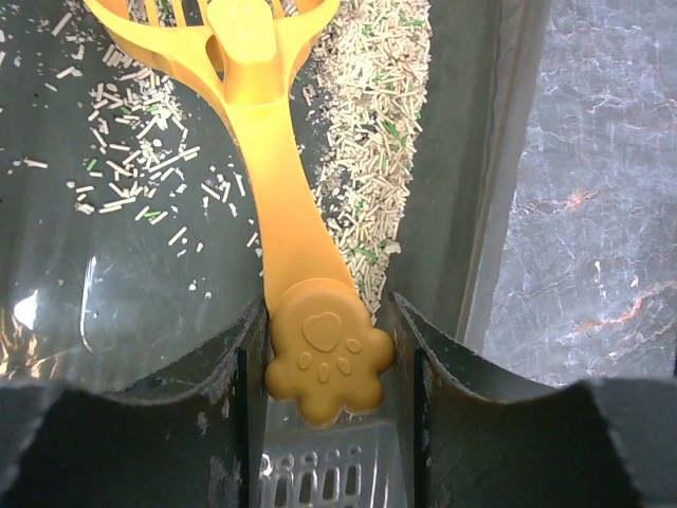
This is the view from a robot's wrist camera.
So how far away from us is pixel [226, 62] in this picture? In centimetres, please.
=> 12.7
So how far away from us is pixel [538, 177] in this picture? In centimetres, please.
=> 30.3
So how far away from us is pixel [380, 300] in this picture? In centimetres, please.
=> 24.9
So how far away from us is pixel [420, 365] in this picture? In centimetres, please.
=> 9.4
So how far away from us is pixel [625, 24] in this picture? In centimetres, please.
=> 33.4
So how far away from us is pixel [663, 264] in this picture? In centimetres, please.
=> 35.7
